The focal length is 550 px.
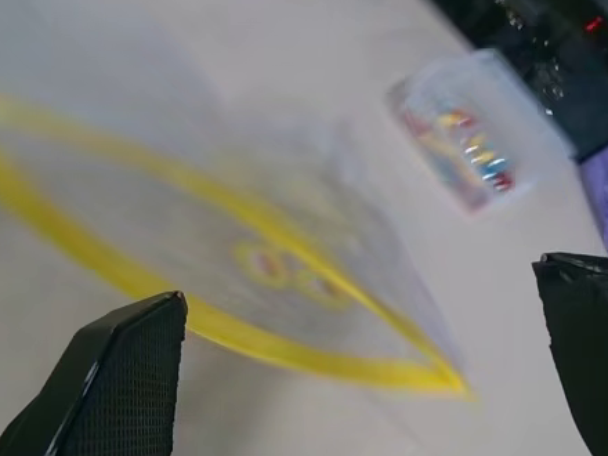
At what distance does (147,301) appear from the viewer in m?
0.097

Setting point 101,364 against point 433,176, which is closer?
point 101,364

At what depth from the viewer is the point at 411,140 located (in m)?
0.354

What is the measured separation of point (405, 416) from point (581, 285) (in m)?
0.146

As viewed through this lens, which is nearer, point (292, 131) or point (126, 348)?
point (126, 348)

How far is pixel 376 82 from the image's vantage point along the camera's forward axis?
36.5cm

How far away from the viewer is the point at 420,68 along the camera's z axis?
1.355ft

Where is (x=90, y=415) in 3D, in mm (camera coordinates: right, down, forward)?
(-26, 23, 66)

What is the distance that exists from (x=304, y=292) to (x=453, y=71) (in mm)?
288

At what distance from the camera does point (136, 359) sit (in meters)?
0.081

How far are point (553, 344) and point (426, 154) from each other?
0.892 feet

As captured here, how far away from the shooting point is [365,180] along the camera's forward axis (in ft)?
0.975

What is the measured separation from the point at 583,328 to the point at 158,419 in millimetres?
68

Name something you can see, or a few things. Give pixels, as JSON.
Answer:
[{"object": "clear plastic bag", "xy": [290, 270]}]

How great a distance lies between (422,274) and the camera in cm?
27.9

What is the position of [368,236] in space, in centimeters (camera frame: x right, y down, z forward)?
(3.1, 0.5, 26.7)

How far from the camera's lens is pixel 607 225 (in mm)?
450
